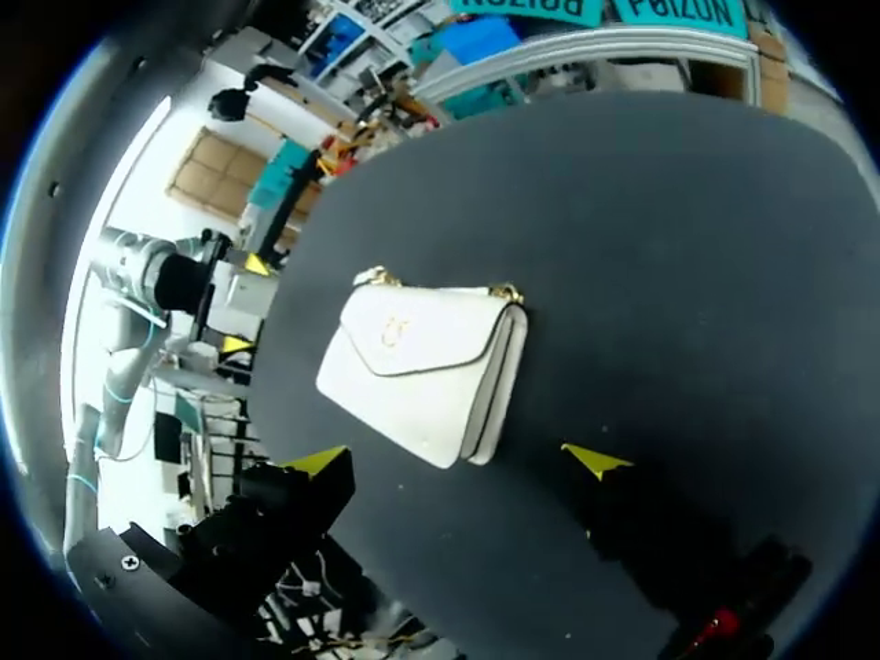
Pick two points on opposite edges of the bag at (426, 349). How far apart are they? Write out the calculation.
Physical span ≈ 13.3 cm
Edge pixels: (396, 443), (447, 288)
Apparent span = √((447 − 396)² + (443 − 288)²) = 163 px
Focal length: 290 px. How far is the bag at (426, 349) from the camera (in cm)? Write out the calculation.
Distance from the camera = focal length × physical span ÷ apparent span = 290 × 13.3 ÷ 163 = 23.7 cm
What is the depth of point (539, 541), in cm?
18.1
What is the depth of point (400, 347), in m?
0.242
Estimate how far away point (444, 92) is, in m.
0.636
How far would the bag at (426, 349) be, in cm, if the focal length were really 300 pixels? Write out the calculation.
Distance from the camera = focal length × physical span ÷ apparent span = 300 × 13.3 ÷ 163 = 24.5 cm
